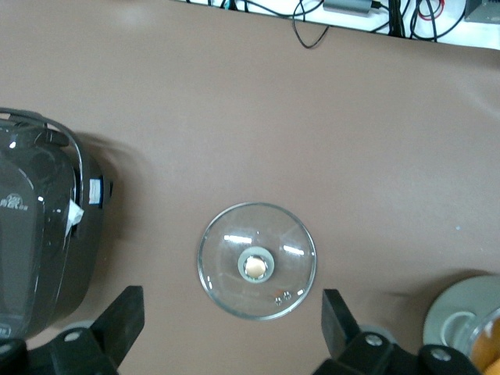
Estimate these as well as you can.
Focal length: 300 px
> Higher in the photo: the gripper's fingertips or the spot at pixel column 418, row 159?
The spot at pixel column 418, row 159 is higher in the photo.
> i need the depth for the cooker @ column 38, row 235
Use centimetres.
46.0 centimetres or so.
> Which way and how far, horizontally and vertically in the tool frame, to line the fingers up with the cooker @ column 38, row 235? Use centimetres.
Shift 31.8 centimetres to the left and 3.2 centimetres down.
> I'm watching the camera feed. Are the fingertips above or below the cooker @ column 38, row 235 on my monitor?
In the frame, the fingertips are below the cooker @ column 38, row 235.
